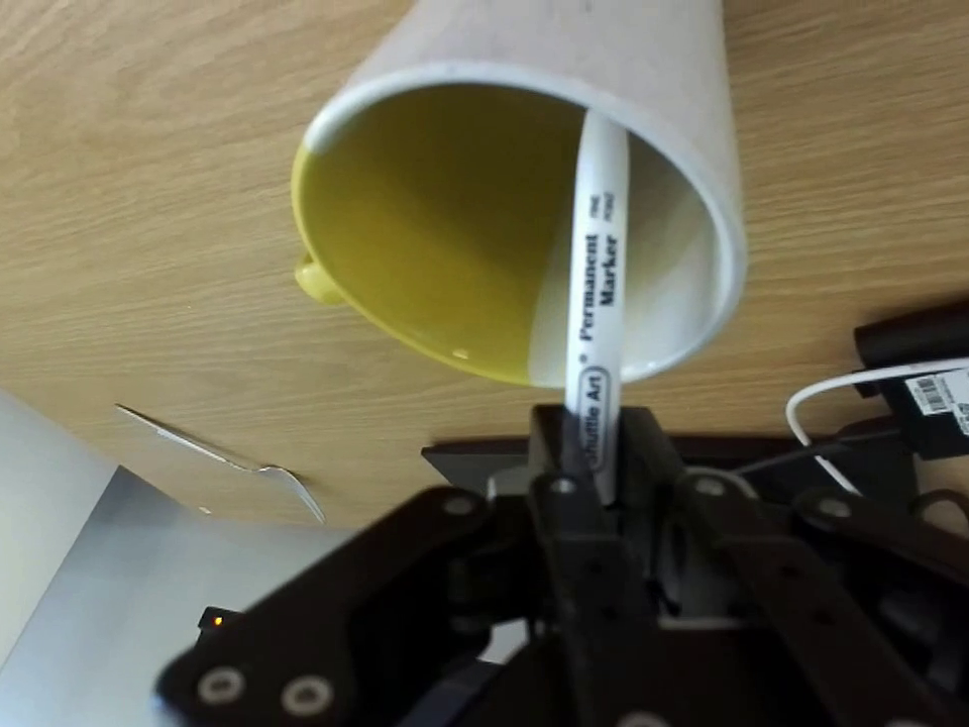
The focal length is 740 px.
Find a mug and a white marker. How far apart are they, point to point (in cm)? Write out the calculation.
Mug: pixel (435, 163), depth ≈ 21.8 cm
White marker: pixel (597, 336), depth ≈ 15.0 cm
Offset in the image plane ≈ 6.5 cm
Depth offset = 21.8 - 15.0 = 6.8 cm
Total distance = √(offset in the image plane² + depth offset²) = √(6.5² + 6.8²) = 9.4 cm
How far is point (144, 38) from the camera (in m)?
0.277
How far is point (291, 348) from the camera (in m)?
0.451
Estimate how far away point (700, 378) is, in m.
0.359
